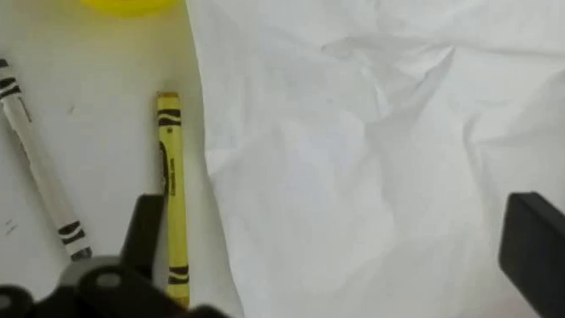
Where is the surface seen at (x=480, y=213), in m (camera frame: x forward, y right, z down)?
(0.262, 0.079, 0.022)

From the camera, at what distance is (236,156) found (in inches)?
9.82

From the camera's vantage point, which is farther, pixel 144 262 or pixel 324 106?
pixel 324 106

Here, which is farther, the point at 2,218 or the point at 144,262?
the point at 2,218

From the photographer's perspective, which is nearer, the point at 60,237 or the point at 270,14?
the point at 60,237

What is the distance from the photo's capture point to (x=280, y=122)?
254 millimetres

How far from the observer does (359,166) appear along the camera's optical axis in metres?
0.259

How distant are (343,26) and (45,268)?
15.4 cm

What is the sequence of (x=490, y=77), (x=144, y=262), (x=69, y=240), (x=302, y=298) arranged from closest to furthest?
(x=144, y=262) → (x=69, y=240) → (x=302, y=298) → (x=490, y=77)

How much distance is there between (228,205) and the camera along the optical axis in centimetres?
24.6

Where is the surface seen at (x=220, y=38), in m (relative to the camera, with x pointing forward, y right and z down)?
(0.253, -0.025, -0.049)

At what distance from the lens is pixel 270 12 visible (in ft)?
0.844

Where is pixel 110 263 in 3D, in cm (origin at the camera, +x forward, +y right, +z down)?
(11.8, -3.3, 2.0)

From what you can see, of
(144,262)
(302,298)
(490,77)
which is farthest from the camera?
(490,77)

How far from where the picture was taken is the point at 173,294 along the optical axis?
234mm

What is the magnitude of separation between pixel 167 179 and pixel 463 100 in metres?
0.127

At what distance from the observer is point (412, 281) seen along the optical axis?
258 millimetres

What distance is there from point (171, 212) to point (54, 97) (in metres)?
0.065

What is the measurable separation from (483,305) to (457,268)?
1.8 cm

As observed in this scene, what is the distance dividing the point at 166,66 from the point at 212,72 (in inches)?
0.72

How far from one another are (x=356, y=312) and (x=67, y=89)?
14.4 centimetres

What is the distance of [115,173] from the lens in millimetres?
240

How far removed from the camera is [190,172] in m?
0.246
